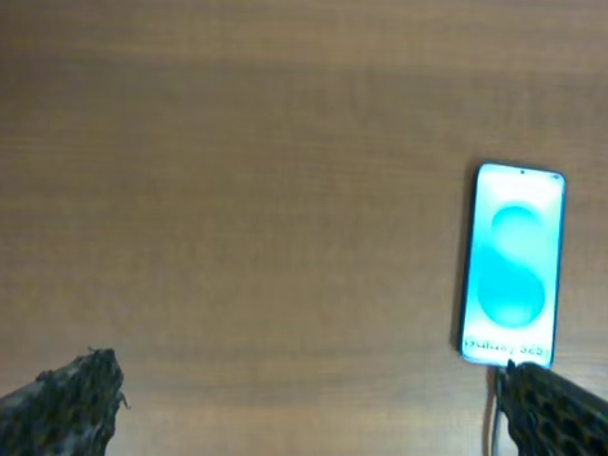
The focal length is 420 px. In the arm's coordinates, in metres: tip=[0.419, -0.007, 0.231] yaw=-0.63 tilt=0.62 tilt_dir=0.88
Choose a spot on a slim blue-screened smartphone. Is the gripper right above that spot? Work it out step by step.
Slim blue-screened smartphone: pixel (514, 244)
Spot straight below the gripper: (303, 324)
Offset right in the picture ≈ 0.170 m
Offset up in the picture ≈ 0.065 m
Picture right, in the arm's axes = (cos(yaw), sin(yaw)) = (cos(-0.63), sin(-0.63)) = (0.808, -0.589)
Picture up, in the arm's axes = (-sin(yaw), cos(yaw)) = (0.589, 0.808)
Move = offset right * picture right + offset up * picture up = 0.170 * (0.808, -0.589) + 0.065 * (0.589, 0.808) = (0.176, -0.048) m
New position = tip + move = (0.419, -0.007) + (0.176, -0.048) = (0.595, -0.055) m
Length of the move = sqrt(0.176^2 + (-0.048)^2) = 0.182 m
Lined up (within 0.02 m)? 0.182 >= 0.02, so no
